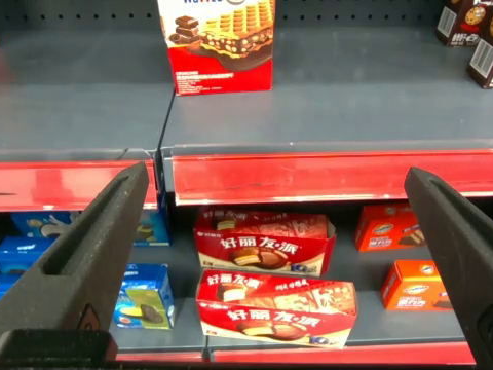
1. From which side should air be blown at the red shelf lip to move it toward the photo's middle, left or right?
Left.
2. To centre the red shelf lip by trimming the frame, which side should I trim, right or left?
Right.
